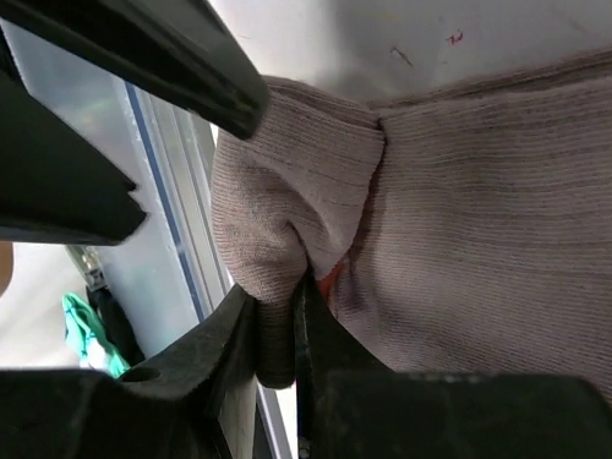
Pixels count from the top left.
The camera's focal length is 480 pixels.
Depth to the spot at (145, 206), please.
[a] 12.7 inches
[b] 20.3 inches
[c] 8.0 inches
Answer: a
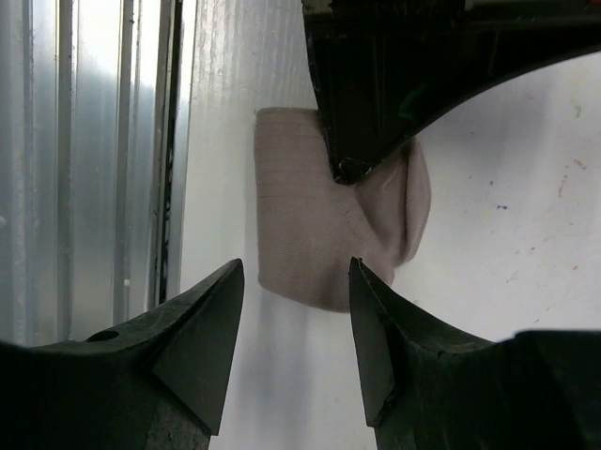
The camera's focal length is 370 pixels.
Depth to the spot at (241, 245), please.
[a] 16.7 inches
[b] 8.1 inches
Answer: b
